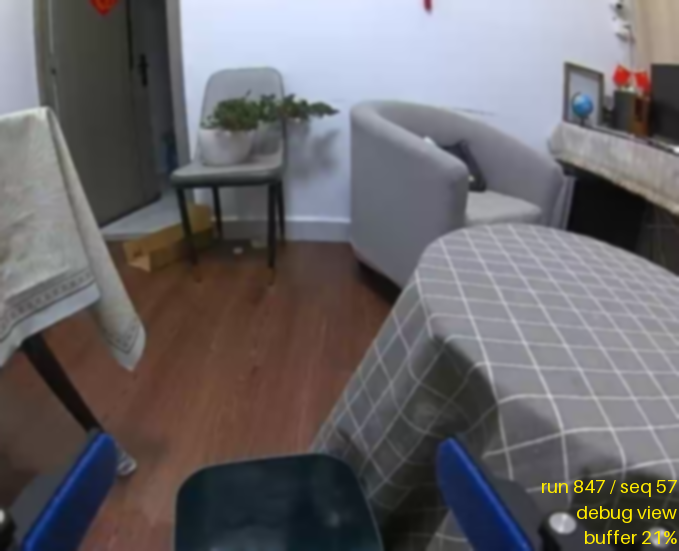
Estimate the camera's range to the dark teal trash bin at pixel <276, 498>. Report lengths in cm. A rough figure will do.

51 centimeters

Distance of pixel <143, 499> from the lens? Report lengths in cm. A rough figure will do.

65 centimeters

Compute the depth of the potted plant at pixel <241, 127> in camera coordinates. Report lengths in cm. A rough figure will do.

134 centimeters

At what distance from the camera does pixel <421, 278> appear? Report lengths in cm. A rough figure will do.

39 centimeters

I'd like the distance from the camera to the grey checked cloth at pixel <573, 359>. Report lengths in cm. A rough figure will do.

28 centimeters

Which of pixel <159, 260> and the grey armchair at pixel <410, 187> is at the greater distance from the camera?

Pixel <159, 260>

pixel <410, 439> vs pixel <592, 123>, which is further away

Pixel <592, 123>

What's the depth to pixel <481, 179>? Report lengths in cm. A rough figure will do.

152 centimeters

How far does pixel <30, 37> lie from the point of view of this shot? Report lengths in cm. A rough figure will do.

142 centimeters

